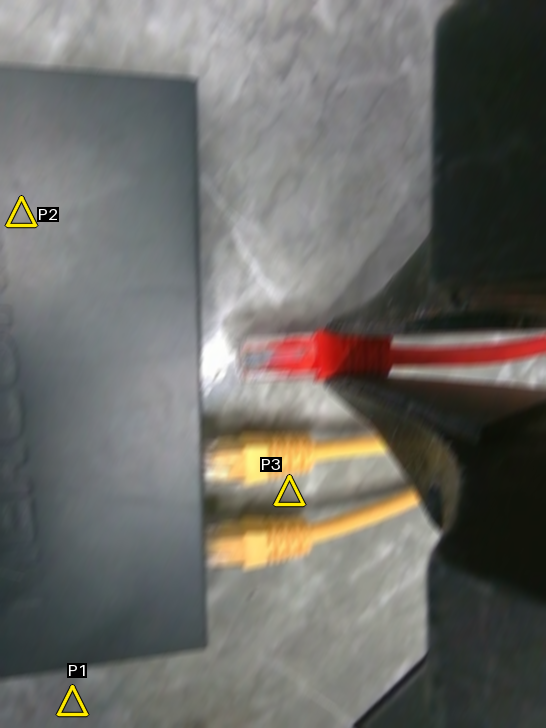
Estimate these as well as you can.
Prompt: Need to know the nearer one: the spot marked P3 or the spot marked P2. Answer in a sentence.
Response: Between the spot marked P3 and the spot marked P2, the one more in the foreground is the spot marked P2.

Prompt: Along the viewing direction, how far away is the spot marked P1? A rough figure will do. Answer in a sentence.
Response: The distance between the lens and the spot marked P1 is 184 millimetres.

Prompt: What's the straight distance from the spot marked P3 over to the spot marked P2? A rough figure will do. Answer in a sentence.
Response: A straight line from the spot marked P3 to the spot marked P2 would be 118 millimetres long.

